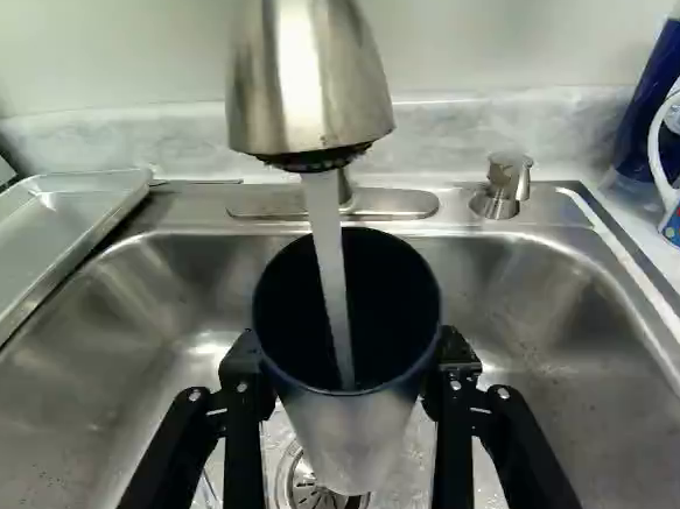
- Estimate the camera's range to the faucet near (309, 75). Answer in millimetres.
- The camera is 75 millimetres from the faucet near (309, 75).
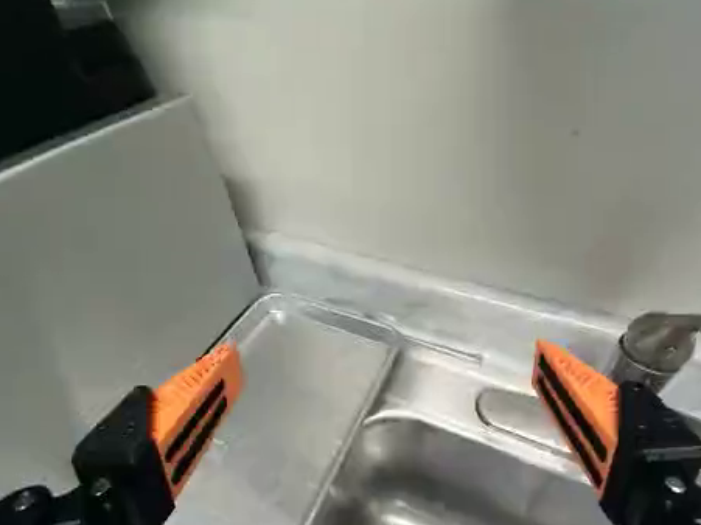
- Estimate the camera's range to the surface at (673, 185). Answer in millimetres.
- The camera is 305 millimetres from the surface at (673, 185).
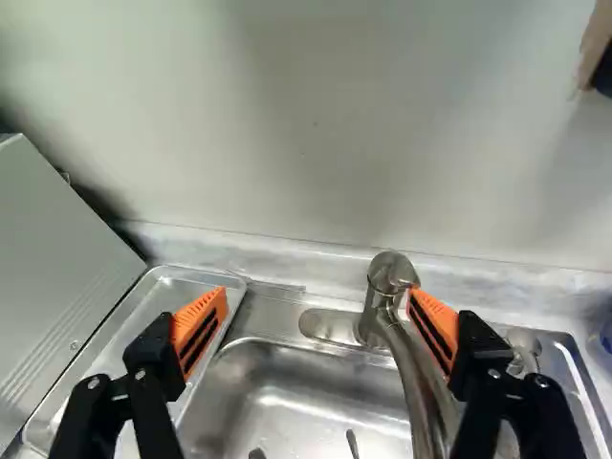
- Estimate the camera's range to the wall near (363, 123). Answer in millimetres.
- The camera is 254 millimetres from the wall near (363, 123).
